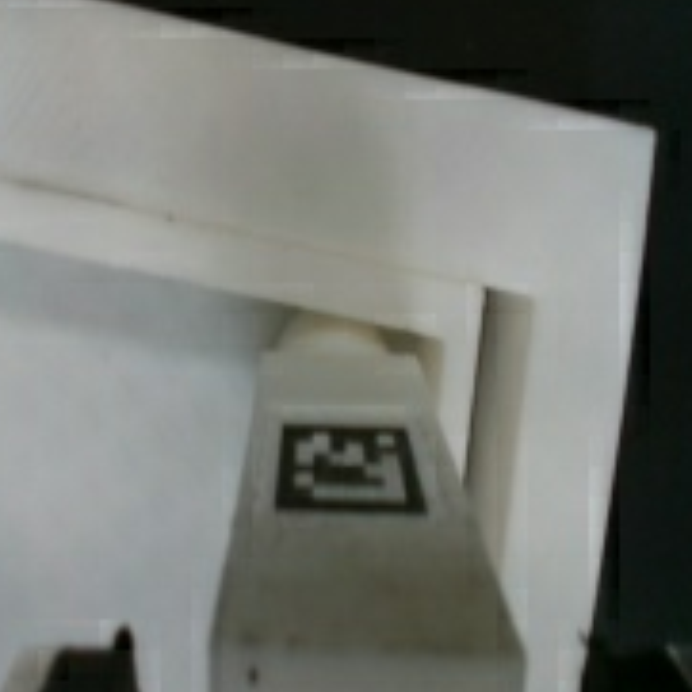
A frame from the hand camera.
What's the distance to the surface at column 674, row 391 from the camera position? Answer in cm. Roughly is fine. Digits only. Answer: 15
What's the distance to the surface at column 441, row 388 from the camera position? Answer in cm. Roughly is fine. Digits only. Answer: 12
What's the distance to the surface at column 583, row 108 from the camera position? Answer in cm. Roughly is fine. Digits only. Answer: 14
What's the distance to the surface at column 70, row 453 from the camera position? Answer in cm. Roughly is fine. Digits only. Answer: 14
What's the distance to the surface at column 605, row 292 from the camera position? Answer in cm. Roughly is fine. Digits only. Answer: 12
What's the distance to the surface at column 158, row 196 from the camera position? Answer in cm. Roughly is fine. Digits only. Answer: 11
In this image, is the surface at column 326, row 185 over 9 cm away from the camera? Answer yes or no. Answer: yes
